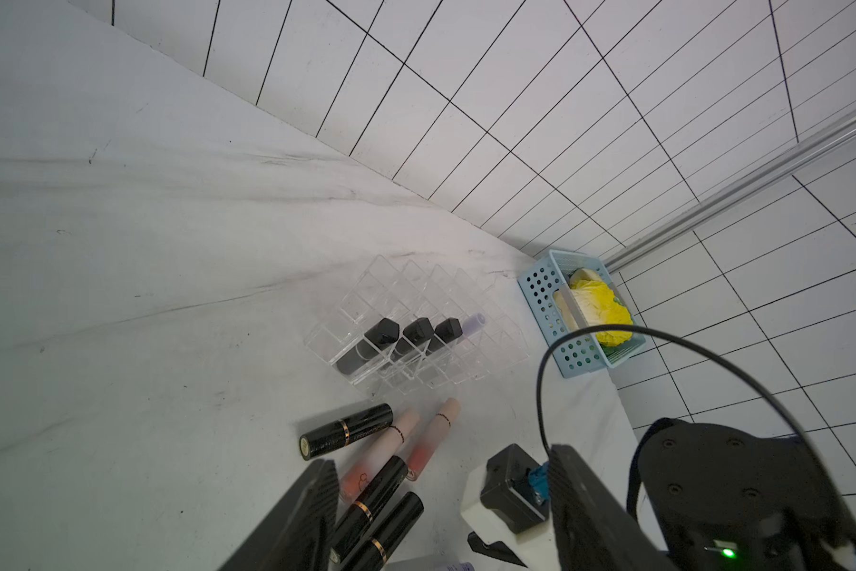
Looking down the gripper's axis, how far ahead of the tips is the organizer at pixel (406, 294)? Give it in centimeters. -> Estimated 29.3 centimeters.
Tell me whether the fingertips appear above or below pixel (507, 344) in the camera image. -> The fingertips appear below pixel (507, 344) in the camera image.
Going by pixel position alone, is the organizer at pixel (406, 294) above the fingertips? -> Yes.
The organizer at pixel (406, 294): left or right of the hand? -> Should be left.
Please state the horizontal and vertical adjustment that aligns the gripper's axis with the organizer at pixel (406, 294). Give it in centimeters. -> Move 2.1 centimeters left and 10.1 centimeters down.
